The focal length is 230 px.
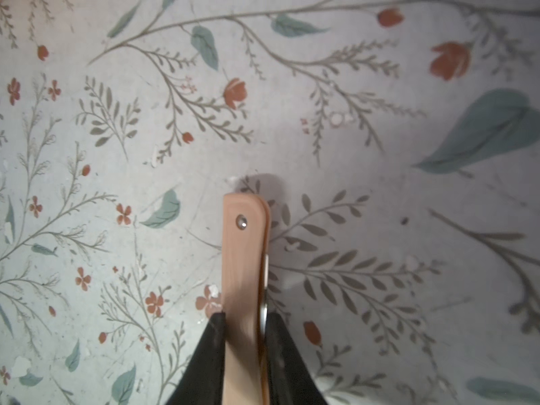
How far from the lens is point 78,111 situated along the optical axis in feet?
0.420

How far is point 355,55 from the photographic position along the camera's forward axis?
0.090 meters

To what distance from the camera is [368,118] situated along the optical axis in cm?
9.0

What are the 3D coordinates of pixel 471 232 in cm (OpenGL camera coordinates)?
(6.7, -0.9, -8.5)

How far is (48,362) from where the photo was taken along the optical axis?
0.150 metres

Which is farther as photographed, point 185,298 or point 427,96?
point 185,298

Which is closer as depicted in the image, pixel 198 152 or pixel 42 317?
pixel 198 152

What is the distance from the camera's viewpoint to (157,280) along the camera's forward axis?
120 millimetres

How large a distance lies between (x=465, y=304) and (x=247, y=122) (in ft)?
0.339

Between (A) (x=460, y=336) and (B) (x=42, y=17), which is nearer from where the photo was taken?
(A) (x=460, y=336)

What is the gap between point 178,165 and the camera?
0.369ft

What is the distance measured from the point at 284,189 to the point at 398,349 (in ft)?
0.234

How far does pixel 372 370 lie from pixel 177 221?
104 millimetres

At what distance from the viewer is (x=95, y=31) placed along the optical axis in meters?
0.121

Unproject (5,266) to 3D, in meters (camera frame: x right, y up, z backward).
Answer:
(-0.210, -0.047, -0.157)

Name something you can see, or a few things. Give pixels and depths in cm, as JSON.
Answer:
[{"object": "pink knife", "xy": [242, 252], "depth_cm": 9.1}]

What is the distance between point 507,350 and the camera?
0.279ft

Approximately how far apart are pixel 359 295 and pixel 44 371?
226 mm
